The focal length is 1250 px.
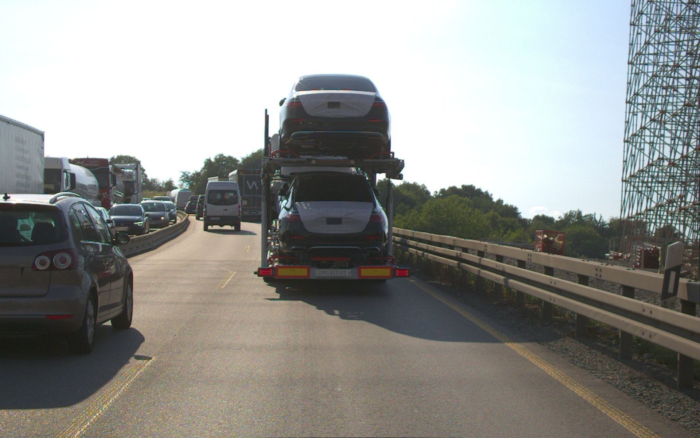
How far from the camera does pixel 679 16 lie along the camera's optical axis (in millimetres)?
53467

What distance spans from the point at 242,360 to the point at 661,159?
46.1 metres

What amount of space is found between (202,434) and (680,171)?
45.2 m

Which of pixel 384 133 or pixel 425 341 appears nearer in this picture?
pixel 425 341

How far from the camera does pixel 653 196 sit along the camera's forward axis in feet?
191

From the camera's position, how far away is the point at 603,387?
1043 centimetres

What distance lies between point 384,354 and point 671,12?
1839 inches

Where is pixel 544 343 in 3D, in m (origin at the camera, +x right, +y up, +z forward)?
(2.16, -1.41, 13.77)

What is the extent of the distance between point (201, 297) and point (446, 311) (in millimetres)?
4303

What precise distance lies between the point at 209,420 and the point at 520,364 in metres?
4.10

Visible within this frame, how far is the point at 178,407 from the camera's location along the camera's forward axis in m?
9.20

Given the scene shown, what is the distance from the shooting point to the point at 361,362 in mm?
11863

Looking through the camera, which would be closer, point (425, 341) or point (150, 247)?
point (425, 341)

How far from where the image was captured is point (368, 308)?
719 inches

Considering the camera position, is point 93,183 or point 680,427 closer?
point 680,427

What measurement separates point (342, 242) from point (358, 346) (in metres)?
6.72

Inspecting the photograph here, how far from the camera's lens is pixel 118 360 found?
38.9 ft

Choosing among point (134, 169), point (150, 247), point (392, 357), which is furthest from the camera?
point (134, 169)

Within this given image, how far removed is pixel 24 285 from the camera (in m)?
11.1

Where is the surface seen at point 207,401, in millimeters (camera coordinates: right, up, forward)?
(-1069, -1415, 9540)

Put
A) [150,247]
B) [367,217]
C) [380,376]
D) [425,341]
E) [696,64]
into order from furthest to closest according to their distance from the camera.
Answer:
1. [696,64]
2. [150,247]
3. [367,217]
4. [425,341]
5. [380,376]

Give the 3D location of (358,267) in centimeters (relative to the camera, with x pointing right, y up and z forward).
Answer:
(18, -93, 2196)

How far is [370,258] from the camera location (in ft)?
72.2
